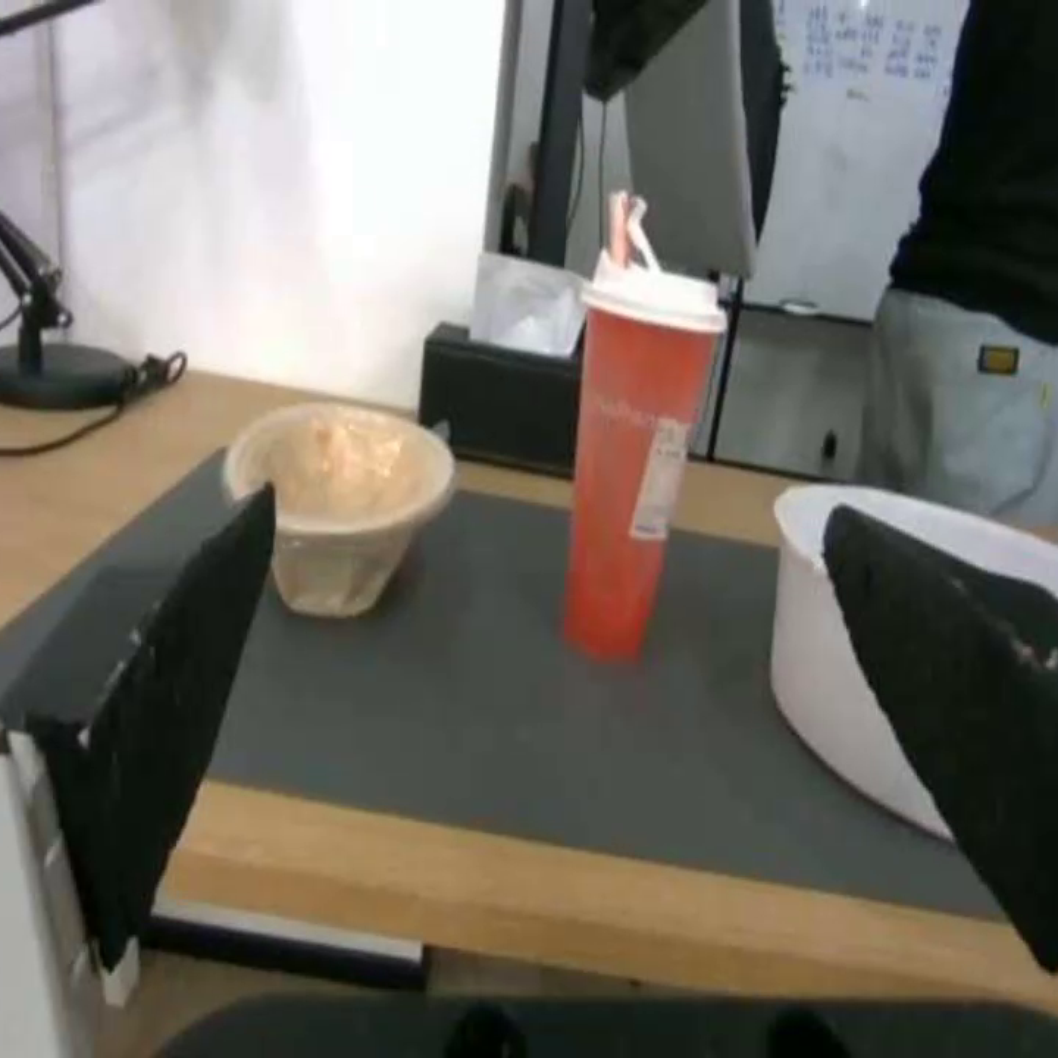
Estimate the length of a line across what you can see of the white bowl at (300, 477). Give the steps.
Physical size ≈ 13.5 cm
Edge pixels: (242, 435), (404, 551)
Size in the image = √((404 - 242)² + (551 - 435)²) = 199 px
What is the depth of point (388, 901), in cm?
30.4
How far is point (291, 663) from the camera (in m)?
0.417
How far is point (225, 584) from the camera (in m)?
0.108
